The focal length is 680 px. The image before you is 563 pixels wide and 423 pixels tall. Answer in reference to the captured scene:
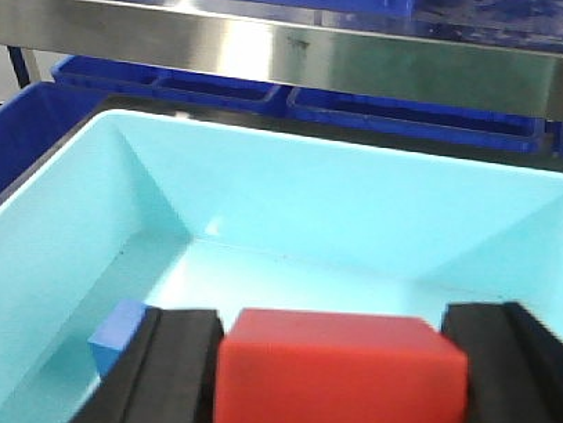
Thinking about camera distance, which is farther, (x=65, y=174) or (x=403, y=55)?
(x=403, y=55)

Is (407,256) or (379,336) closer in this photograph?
(379,336)

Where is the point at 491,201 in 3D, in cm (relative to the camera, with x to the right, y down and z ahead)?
(12.9, -0.6, 41.2)

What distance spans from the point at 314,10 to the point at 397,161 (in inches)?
9.64

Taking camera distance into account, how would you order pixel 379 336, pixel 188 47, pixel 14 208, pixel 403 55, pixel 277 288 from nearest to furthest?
pixel 379 336, pixel 14 208, pixel 277 288, pixel 403 55, pixel 188 47

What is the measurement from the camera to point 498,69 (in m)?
0.528

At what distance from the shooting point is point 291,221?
47.3 cm

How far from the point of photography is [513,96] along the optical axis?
0.538m

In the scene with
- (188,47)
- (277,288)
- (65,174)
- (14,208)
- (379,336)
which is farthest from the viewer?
(188,47)

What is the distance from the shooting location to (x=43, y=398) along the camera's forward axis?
0.408 meters

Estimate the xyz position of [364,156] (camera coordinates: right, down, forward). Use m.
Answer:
(0.052, -0.034, 0.421)

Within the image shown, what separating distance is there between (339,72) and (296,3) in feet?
0.297

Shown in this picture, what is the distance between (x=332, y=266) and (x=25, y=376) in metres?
0.202

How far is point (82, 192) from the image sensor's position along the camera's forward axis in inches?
17.58

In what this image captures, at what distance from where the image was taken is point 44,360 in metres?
0.429

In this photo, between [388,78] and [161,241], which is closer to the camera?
[161,241]

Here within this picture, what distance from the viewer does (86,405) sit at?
91mm

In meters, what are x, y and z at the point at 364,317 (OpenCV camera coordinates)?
(0.013, 0.017, 0.110)

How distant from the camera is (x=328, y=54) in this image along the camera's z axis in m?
0.569

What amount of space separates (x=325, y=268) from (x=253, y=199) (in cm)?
7.0

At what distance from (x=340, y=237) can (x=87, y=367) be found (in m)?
0.176

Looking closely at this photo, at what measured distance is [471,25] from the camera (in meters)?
0.567

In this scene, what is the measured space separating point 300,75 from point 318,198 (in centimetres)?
17.8
